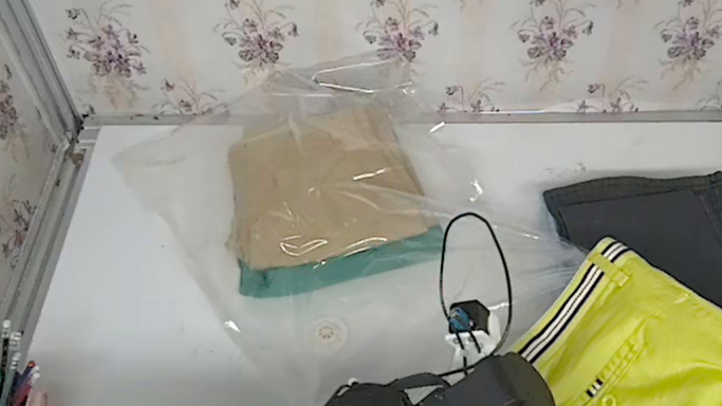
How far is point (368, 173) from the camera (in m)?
1.023
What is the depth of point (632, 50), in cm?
119.5
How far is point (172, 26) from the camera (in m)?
1.132
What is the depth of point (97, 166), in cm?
117.1
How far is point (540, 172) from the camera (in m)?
1.152
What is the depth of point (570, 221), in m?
0.976
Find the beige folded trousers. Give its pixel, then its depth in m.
(327, 184), 1.003 m
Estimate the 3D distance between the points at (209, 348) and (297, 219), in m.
0.200
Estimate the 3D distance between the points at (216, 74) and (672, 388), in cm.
82.1
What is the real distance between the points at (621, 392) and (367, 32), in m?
0.662
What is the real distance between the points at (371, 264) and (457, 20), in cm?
40.1
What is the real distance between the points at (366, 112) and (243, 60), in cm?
21.1
